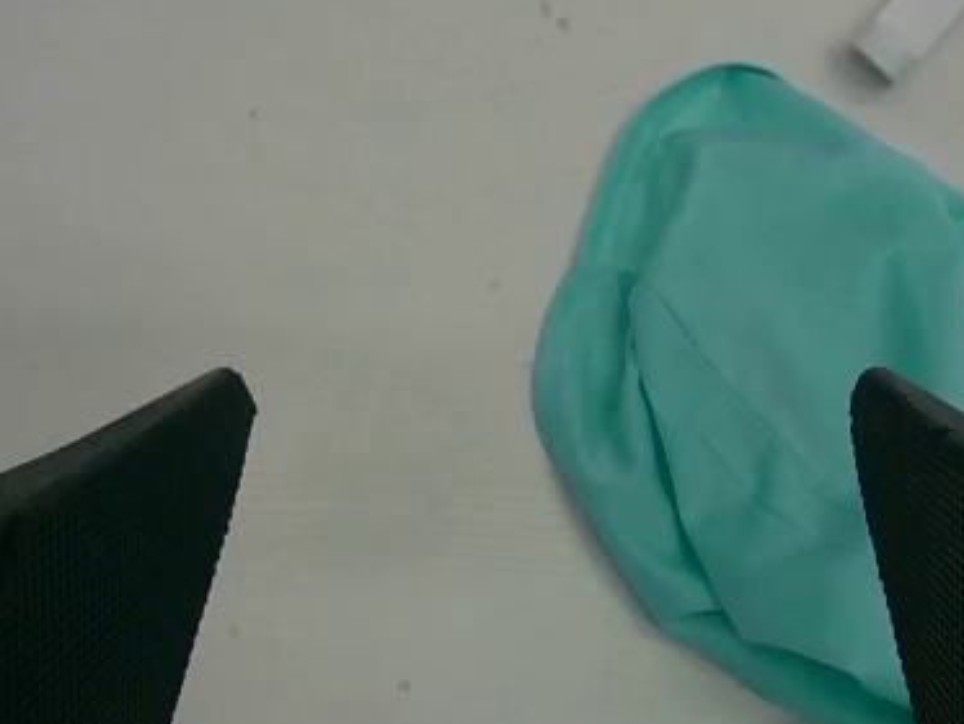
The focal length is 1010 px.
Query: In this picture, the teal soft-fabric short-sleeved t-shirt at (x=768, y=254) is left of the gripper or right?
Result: right
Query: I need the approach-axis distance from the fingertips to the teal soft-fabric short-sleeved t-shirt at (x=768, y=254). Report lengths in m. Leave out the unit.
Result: 0.199
